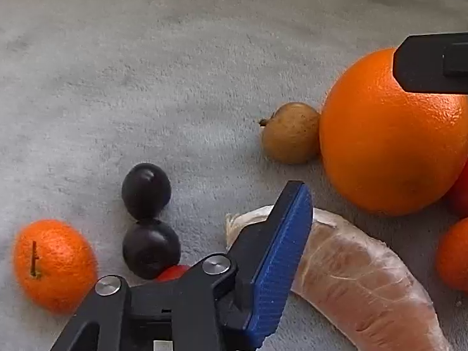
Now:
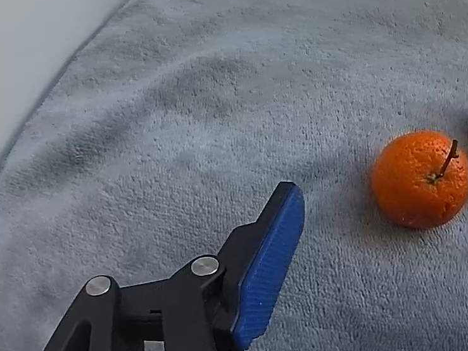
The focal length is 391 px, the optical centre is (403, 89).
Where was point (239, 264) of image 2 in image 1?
on the gripper
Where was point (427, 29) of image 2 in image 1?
[112, 82]
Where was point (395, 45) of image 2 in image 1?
[76, 108]
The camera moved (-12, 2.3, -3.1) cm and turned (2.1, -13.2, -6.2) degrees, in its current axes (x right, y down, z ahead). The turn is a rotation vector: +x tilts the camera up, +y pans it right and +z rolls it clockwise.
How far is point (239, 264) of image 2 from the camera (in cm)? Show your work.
Same point in image 1: it moves with the camera, so can't triangulate
Depth ≈ 7.3 cm
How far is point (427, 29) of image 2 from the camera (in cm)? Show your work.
Same point in image 1: (112, 82)
Lens distortion: too large to triangulate
Depth ≈ 21.7 cm
